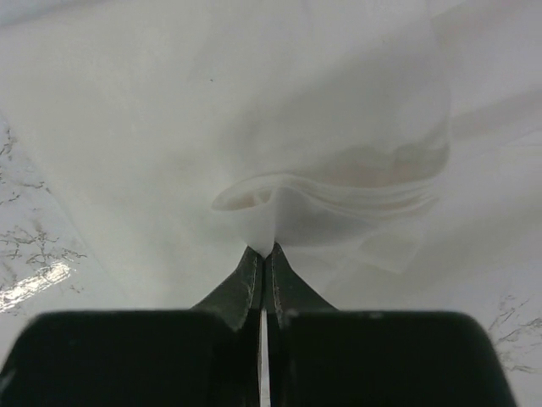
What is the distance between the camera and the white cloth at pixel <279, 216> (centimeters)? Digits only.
15.4
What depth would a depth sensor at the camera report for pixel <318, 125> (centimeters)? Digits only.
14.5
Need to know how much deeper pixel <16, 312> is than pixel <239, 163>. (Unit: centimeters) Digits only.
3.2
